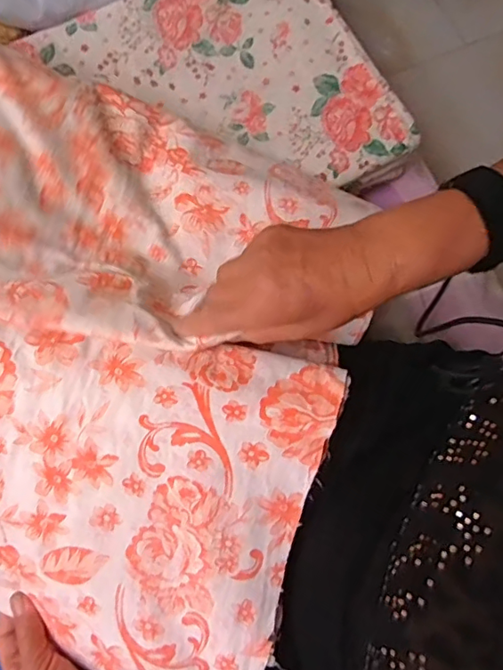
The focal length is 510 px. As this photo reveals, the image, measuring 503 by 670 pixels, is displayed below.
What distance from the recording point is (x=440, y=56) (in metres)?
1.368

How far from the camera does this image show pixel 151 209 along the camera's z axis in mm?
468

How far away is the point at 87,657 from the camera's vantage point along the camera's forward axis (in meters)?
0.359

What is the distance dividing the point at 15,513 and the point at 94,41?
48.7 centimetres

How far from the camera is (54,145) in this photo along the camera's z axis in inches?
16.71

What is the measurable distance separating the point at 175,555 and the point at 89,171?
1.086 ft

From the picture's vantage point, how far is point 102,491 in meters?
0.352

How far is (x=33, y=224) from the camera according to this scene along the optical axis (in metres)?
0.407

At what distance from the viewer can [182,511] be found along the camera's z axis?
35.8cm

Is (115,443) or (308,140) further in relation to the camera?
(308,140)

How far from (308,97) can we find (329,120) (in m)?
0.037

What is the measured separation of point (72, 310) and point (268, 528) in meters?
0.218

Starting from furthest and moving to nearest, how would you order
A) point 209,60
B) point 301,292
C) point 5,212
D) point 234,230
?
point 209,60 → point 234,230 → point 5,212 → point 301,292

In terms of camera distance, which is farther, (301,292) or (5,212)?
(5,212)

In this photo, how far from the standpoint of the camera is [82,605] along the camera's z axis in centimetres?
34.8

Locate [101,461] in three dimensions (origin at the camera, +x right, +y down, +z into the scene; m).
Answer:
(-0.111, 0.092, 0.353)

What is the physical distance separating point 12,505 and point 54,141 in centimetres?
30.8

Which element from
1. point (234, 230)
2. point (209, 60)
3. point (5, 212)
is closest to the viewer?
point (5, 212)

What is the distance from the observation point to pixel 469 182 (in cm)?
36.6

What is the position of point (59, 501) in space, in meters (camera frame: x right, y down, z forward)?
(-0.142, 0.122, 0.348)

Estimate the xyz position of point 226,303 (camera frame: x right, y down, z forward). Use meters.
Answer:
(-0.021, -0.021, 0.353)

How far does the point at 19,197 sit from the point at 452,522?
38.3cm
